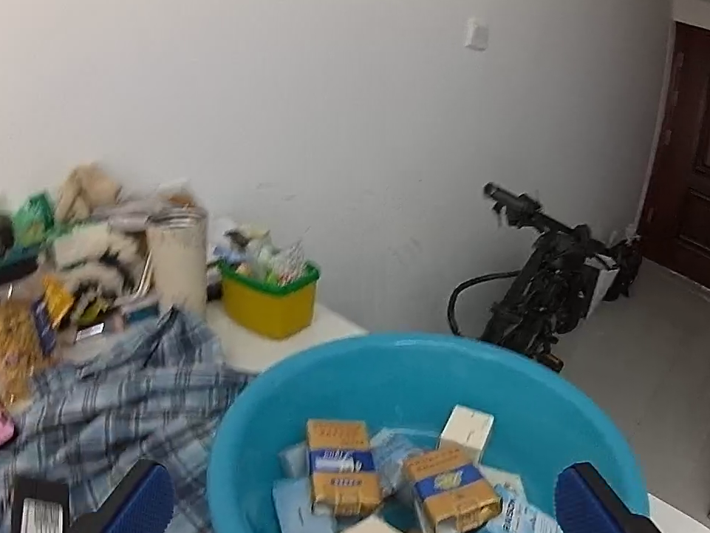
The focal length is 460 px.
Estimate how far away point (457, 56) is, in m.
1.123
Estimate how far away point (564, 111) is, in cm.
169.4
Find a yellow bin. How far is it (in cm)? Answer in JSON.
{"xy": [270, 310], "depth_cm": 59.9}
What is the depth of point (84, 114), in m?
0.587
